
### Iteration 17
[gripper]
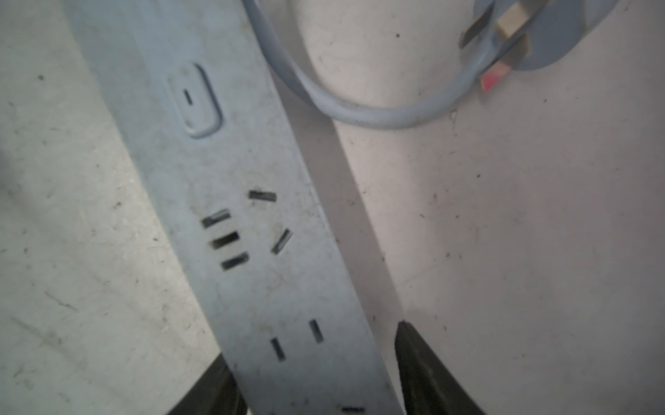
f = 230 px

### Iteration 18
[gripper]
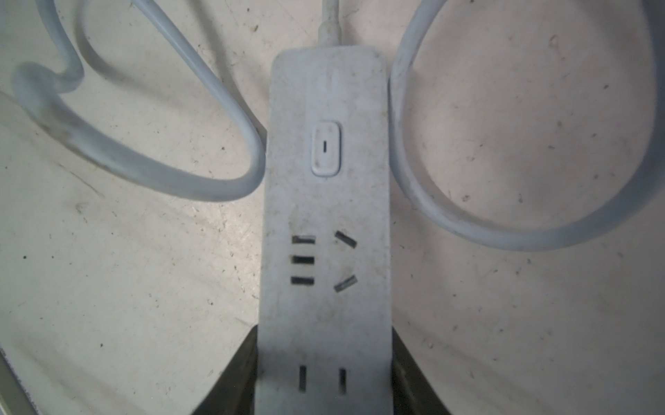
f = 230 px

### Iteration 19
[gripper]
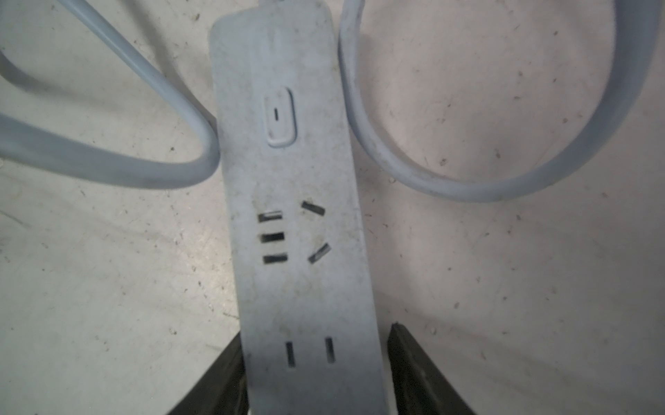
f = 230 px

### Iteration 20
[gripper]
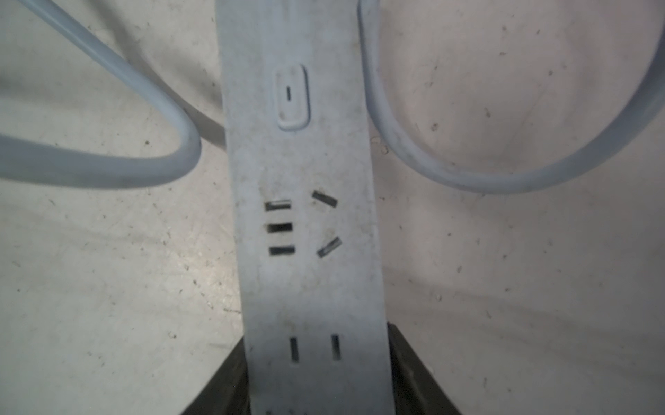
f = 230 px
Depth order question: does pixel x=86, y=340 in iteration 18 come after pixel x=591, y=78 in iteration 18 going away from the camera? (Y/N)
Y
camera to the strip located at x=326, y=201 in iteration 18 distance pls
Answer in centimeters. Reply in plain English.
Roughly 8.1 cm.
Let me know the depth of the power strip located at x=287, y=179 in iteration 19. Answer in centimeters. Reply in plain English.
7.9 cm, roughly.
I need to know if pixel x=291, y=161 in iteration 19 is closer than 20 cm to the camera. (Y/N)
Y
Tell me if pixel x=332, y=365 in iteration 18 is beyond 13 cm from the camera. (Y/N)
N
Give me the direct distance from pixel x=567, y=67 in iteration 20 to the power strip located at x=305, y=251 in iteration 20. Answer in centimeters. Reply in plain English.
Around 12.2 cm, point to point.
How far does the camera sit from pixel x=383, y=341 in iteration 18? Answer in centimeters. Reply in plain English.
Roughly 7.5 cm.
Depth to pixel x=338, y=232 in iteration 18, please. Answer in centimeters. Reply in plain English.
About 8.0 cm from the camera.
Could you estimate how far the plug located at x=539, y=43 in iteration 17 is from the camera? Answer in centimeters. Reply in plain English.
Looks like 8.5 cm.
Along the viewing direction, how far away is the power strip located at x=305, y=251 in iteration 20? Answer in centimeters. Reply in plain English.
Roughly 7.5 cm.
